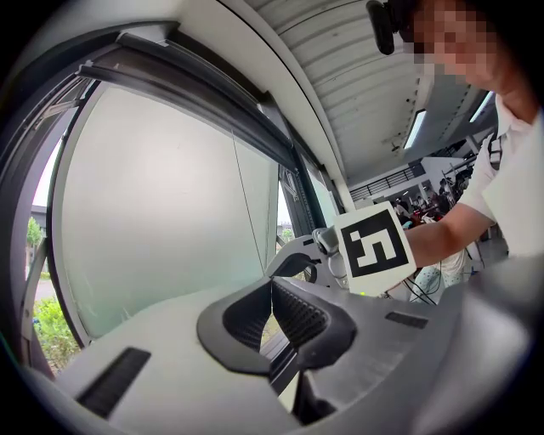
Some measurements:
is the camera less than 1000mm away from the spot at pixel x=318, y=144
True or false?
False.
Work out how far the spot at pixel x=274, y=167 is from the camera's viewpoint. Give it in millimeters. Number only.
687
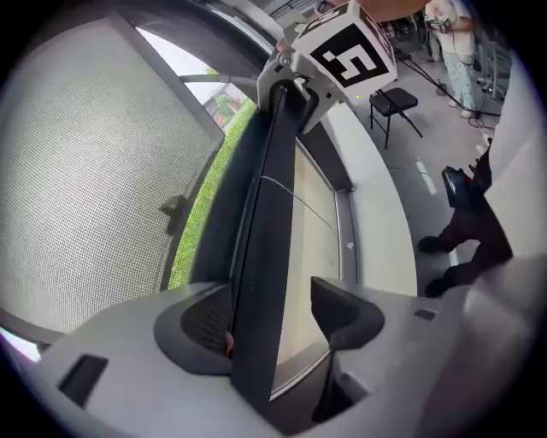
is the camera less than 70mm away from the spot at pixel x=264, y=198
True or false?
False.
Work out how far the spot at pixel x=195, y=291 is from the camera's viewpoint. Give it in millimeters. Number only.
55
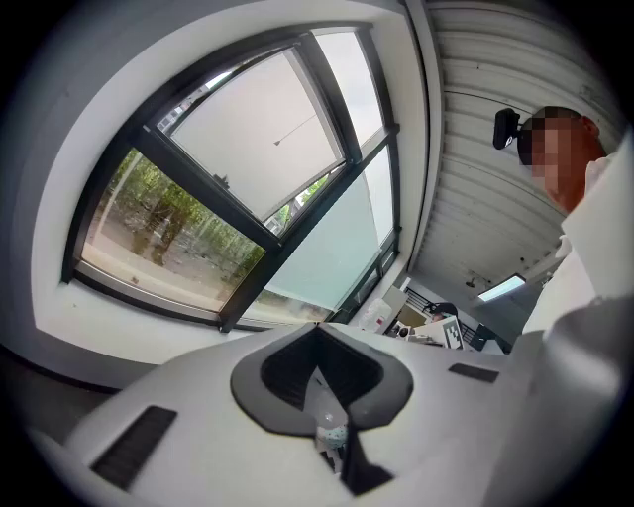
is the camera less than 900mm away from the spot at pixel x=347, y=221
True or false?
False.
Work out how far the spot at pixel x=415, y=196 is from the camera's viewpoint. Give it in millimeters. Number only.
1650
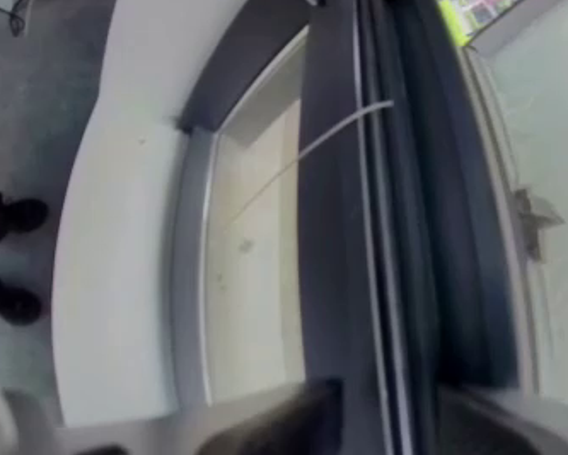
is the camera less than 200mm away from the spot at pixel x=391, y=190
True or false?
True.
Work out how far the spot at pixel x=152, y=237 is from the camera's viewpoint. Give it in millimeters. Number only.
724
